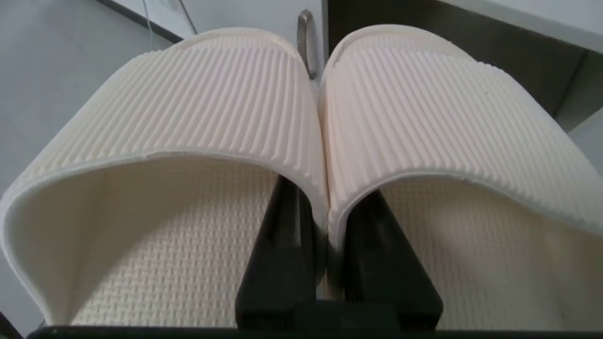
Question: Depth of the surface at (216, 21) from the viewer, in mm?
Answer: Around 777 mm.

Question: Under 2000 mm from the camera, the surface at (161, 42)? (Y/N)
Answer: Y.

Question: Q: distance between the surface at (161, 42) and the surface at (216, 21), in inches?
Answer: Around 16 in.

